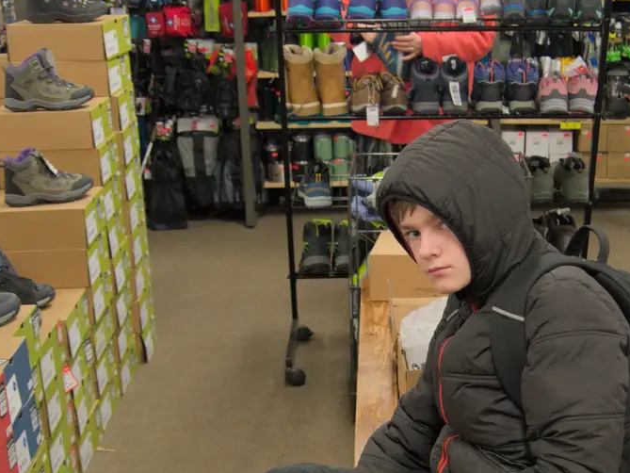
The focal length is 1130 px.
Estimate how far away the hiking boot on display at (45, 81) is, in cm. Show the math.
Opposite edges: (4, 92), (94, 92)
Real size parallel to the image plane ≈ 31.6 cm
Size in the image = 94 − 4 = 90 px
Distance from the camera = focal length × real size ÷ size in the image = 1130 × 31.6 ÷ 90 = 396.8 cm
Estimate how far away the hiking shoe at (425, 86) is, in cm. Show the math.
Opposite edges: (425, 57), (425, 116)
Real size parallel to the image plane ≈ 22.8 cm
Size in the image = 116 − 57 = 59 px
Distance from the camera = focal length × real size ÷ size in the image = 1130 × 22.8 ÷ 59 = 436.7 cm
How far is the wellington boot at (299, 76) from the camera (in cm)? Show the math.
Opposite edges: (299, 45), (303, 118)
Real size parallel to the image plane ≈ 30.5 cm
Size in the image = √((303 − 299)² + (118 − 45)²) = 73 px
Distance from the camera = focal length × real size ÷ size in the image = 1130 × 30.5 ÷ 73 = 472.1 cm
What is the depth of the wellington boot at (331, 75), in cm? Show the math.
Opposite edges: (330, 42), (332, 116)
Real size parallel to the image plane ≈ 30.5 cm
Size in the image = √((332 − 330)² + (116 − 42)²) = 74 px
Distance from the camera = focal length × real size ÷ size in the image = 1130 × 30.5 ÷ 74 = 465.7 cm
